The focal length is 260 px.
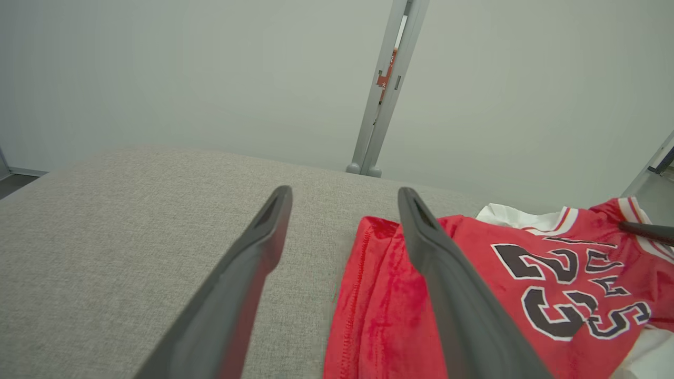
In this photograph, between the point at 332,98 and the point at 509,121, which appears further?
the point at 509,121

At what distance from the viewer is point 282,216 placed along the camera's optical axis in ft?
0.292

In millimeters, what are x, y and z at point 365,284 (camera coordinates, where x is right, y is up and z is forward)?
(24, -84, 210)

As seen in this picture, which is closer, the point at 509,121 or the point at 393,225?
the point at 393,225

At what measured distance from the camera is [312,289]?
216 mm

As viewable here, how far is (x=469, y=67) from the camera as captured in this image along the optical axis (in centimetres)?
63.9

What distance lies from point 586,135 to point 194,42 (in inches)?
44.20

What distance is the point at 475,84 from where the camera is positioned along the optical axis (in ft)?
2.173

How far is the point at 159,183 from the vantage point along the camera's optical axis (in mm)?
299

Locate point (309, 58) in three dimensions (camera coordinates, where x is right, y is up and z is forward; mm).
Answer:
(-64, 291, 606)

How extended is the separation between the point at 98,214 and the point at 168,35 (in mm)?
499

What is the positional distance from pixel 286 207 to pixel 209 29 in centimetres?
63.7

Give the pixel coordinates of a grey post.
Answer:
[386, 90]

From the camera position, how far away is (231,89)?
629 millimetres

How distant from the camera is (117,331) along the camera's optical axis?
16.1cm

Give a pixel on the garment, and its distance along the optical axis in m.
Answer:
(378, 316), 0.187 m

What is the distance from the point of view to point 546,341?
6.91 inches

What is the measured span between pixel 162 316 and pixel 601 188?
1.283 m

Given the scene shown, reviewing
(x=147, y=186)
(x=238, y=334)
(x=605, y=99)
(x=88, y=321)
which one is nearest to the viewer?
(x=238, y=334)
